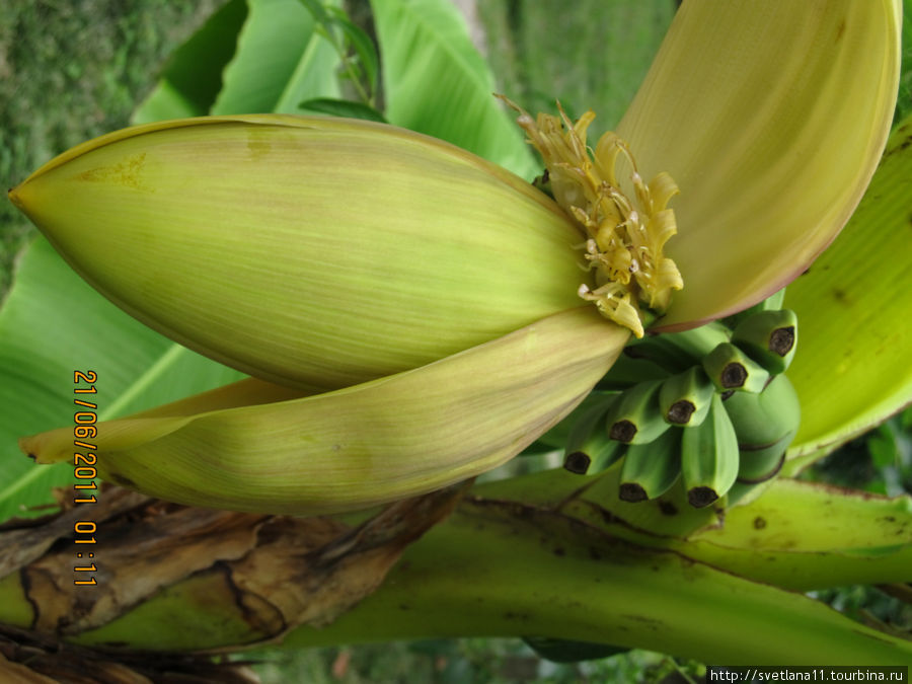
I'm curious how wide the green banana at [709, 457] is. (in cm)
About 2.3 cm
